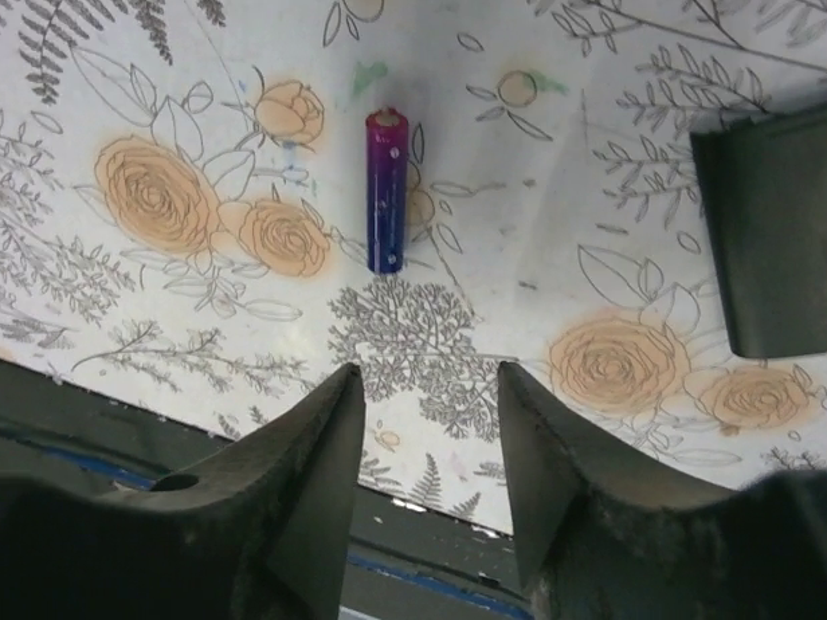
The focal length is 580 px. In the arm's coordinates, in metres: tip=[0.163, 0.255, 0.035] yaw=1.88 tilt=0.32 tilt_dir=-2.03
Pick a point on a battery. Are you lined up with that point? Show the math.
Battery: pixel (385, 191)
Where the gripper would land: (455, 303)
Error right in the picture ≈ -0.015 m
Error up in the picture ≈ 0.041 m
Picture right, in the arm's axes = (cos(yaw), sin(yaw)) = (cos(1.88), sin(1.88)) = (-0.304, 0.953)
Picture up, in the arm's axes = (-sin(yaw), cos(yaw)) = (-0.953, -0.304)
Move = error right · picture right + error up · picture up = -0.015 · (-0.304, 0.953) + 0.041 · (-0.953, -0.304) = (-0.035, -0.027) m
Target = tip + move = (0.163, 0.255) + (-0.035, -0.027) = (0.128, 0.228) m
Length of the move = √((-0.035)² + (-0.027)²) = 0.044 m
Lined up (within 0.02 m)? 0.044 ≥ 0.02, so no
